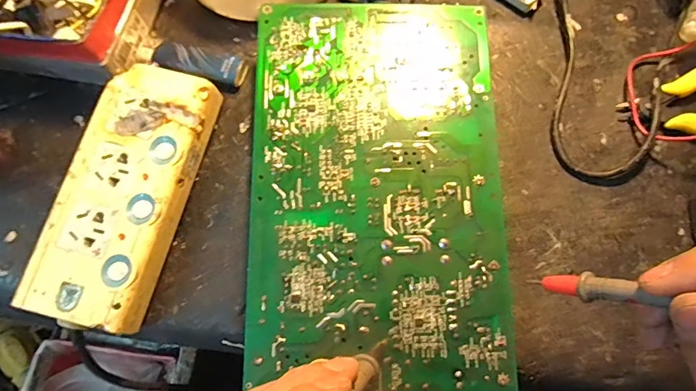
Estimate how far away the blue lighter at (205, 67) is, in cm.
31.8
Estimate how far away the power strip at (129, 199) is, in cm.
28.6
